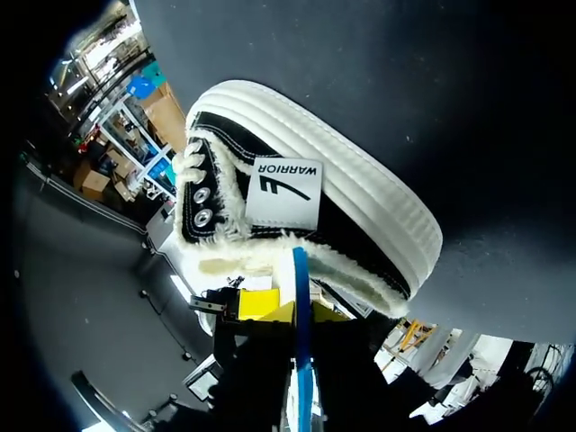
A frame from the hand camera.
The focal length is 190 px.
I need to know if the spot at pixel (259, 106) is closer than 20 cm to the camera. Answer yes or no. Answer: Yes
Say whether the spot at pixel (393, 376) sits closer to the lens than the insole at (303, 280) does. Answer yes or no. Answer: No
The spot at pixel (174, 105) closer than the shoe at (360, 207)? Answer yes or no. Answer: No
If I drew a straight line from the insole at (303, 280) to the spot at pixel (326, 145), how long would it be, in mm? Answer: 72 mm
